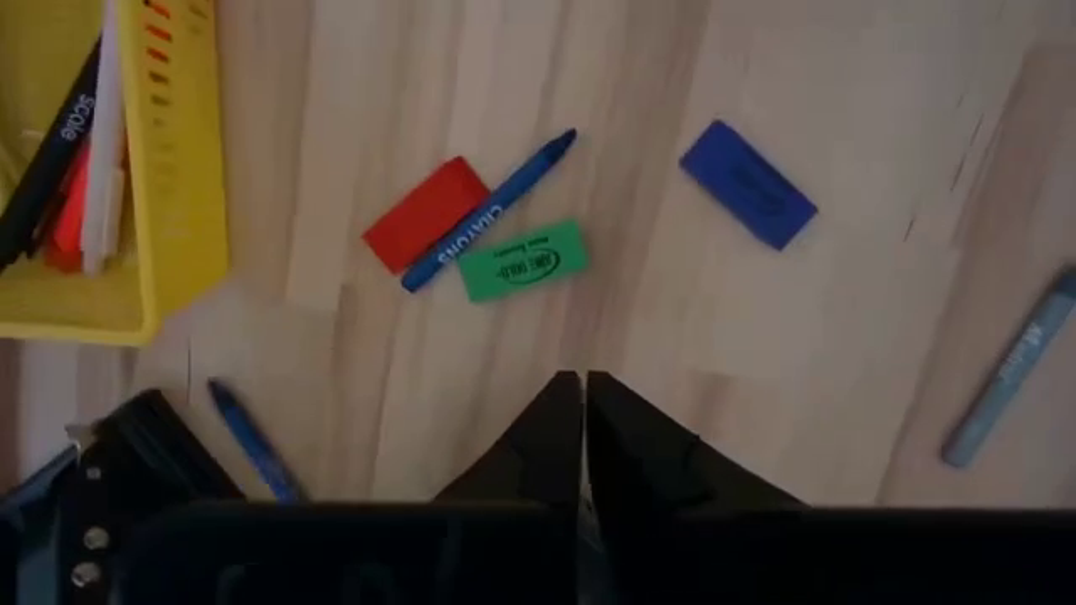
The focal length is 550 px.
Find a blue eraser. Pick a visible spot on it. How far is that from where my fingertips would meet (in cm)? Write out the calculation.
Where the fingertips would meet: at (591, 402), depth ≈ 11.0 cm
Blue eraser: at (733, 173), depth ≈ 19.8 cm
Ahead = object depth - fingertip depth = 19.8 - 11.0 = 8.8 cm
Right of the fingertips ≈ 6.0 cm
Down from the fingertips ≈ -6.8 cm
Total distance = √(ahead² + right² + down²) = √(8.8² + 6.0² + (-6.8)²) = 12.6 cm
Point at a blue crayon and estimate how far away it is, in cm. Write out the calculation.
Location: (543, 160)
Opposite edges: (405, 287), (576, 131)
Span in the image = √((576 - 405)² + (287 - 131)²) = 231 px
Physical span ≈ 8.9 cm
Depth = focal length · physical span / span in the image = 550 · 8.9 / 231 = 21.2 cm
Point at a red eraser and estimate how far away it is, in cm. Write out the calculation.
Location: (449, 194)
Opposite edges: (379, 256), (473, 172)
Span in the image = √((473 - 379)² + (256 - 172)²) = 126 px
Physical span ≈ 4.9 cm
Depth = focal length · physical span / span in the image = 550 · 4.9 / 126 = 21.4 cm
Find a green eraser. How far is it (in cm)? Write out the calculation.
Location: (506, 268)
Opposite edges: (464, 281), (582, 242)
Span in the image = √((582 - 464)² + (281 - 242)²) = 124 px
Physical span ≈ 4.8 cm
Depth = focal length · physical span / span in the image = 550 · 4.8 / 124 = 21.3 cm
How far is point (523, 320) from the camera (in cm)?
21.8
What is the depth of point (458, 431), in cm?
22.8
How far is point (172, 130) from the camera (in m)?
0.177
